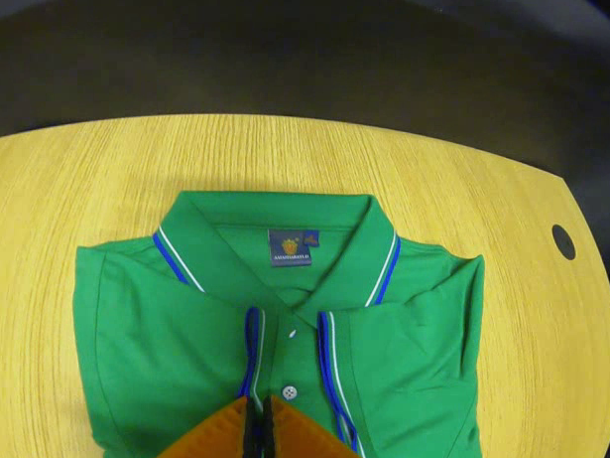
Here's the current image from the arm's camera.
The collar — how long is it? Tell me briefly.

Looks like 0.150 m.

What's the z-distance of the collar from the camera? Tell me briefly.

About 0.200 m.

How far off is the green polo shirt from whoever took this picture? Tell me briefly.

Approximately 0.192 m.

